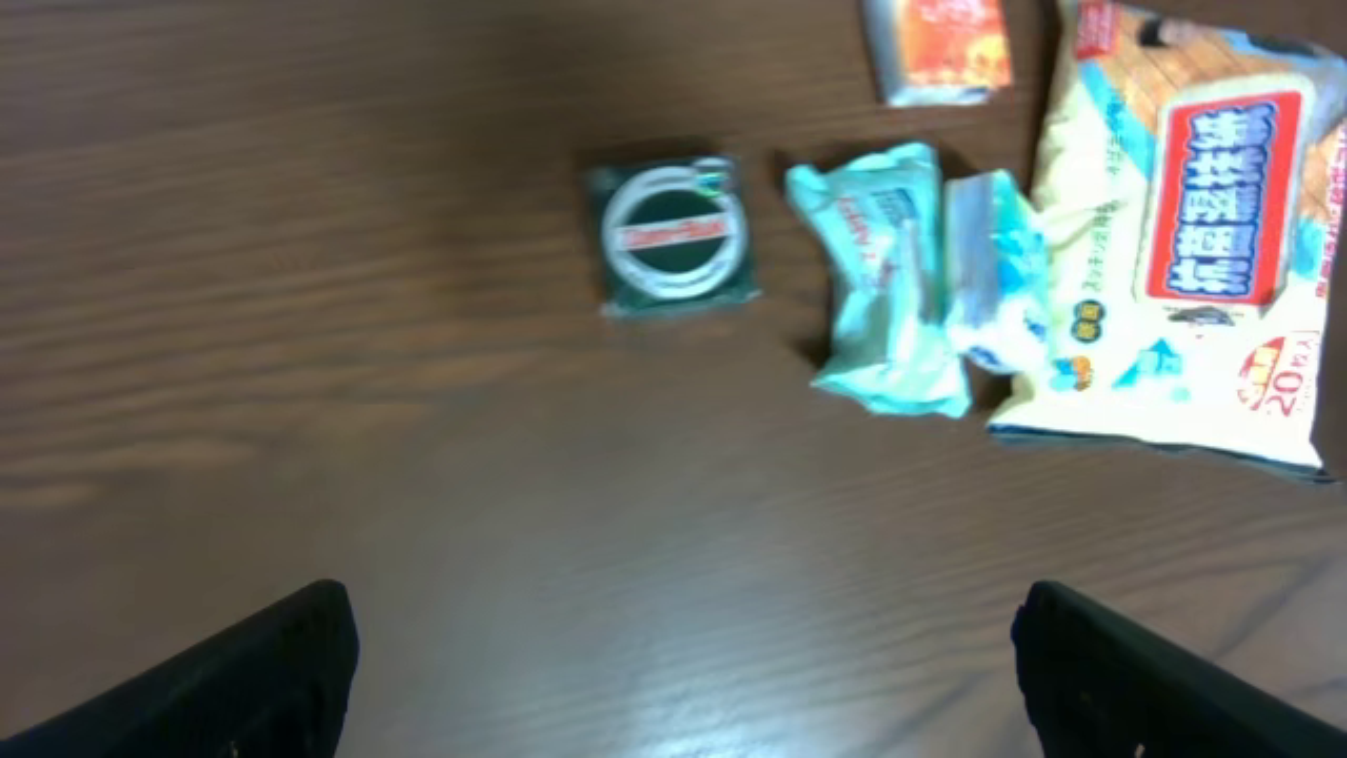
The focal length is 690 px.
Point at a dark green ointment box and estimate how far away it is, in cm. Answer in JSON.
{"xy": [670, 222], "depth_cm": 28.6}
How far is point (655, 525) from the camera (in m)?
0.303
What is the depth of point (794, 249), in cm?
31.8
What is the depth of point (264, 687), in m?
0.076
